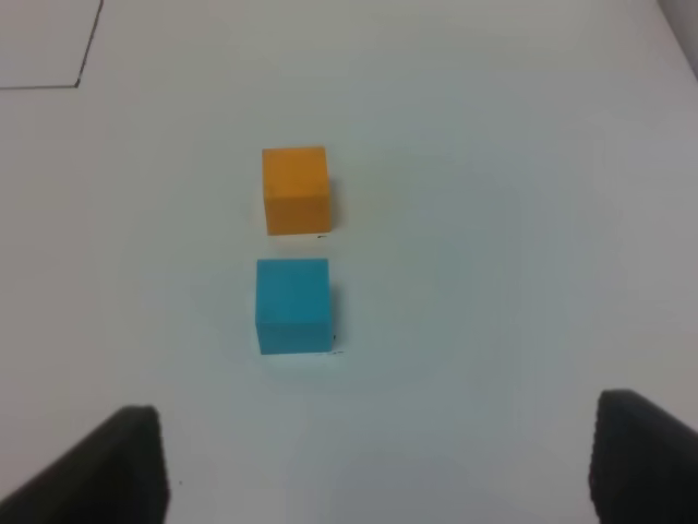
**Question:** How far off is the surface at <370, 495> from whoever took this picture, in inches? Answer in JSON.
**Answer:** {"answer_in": 13.1}

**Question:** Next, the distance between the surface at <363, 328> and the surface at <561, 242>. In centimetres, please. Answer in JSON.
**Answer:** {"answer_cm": 14.6}

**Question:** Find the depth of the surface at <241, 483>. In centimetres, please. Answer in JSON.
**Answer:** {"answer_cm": 33.7}

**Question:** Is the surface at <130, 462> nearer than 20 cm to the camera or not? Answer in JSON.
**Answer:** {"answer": true}

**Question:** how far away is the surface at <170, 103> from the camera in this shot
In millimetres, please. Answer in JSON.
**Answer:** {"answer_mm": 521}

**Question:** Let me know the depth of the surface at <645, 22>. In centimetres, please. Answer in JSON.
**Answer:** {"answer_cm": 58.7}

